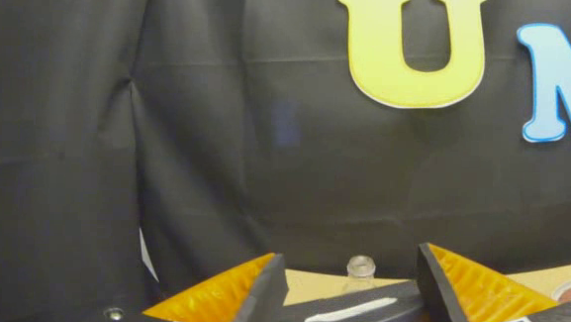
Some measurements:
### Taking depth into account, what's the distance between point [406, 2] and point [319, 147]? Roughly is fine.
Looks like 45cm.

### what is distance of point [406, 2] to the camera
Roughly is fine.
Somewhere near 62cm.

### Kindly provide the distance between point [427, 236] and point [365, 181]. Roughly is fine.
Straight line: 22cm.

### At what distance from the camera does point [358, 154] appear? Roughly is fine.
That's 70cm.

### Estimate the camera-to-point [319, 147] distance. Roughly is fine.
That's 72cm.

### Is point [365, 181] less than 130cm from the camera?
yes

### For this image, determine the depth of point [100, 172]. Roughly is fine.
Around 73cm.

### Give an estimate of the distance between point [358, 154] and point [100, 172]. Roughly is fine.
About 65cm, straight-line.

